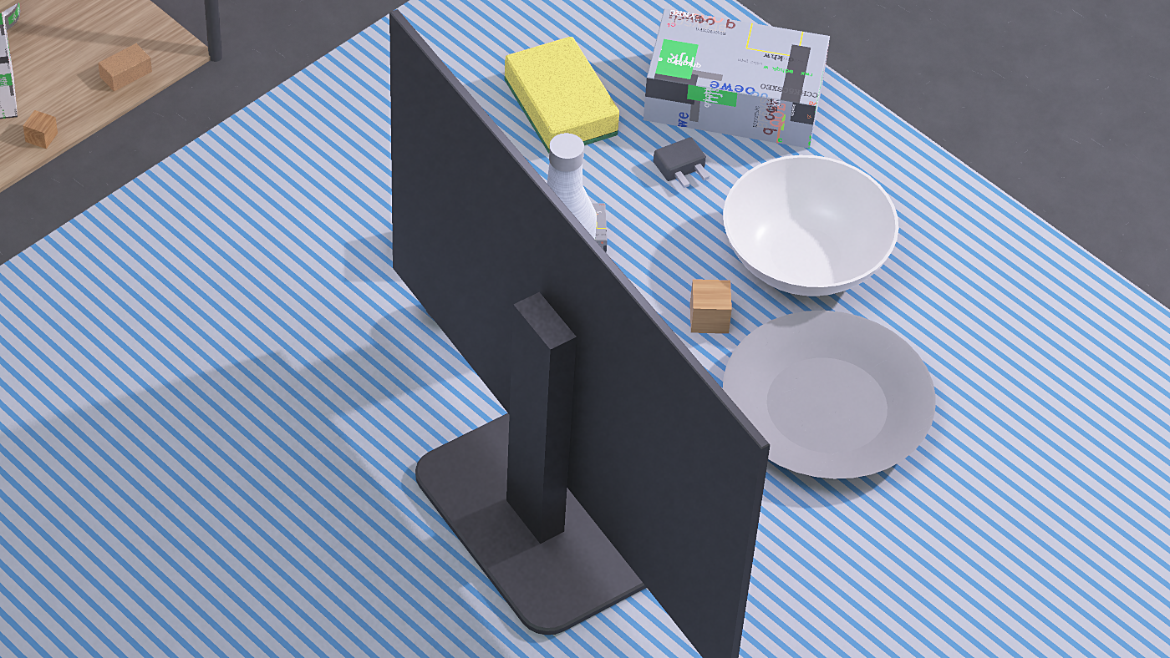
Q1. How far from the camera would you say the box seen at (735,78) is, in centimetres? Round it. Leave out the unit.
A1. 288

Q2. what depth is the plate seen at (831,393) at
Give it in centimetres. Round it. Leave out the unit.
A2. 271

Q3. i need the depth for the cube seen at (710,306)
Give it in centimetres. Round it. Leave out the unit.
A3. 273

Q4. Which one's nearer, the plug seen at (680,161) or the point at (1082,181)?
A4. plug seen at (680,161)

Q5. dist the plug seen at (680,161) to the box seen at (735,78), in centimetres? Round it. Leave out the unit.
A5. 10

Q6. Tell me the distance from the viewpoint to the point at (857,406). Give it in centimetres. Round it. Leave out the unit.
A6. 270

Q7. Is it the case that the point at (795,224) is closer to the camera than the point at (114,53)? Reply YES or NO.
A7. YES

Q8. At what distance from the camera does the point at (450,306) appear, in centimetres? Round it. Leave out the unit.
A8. 261

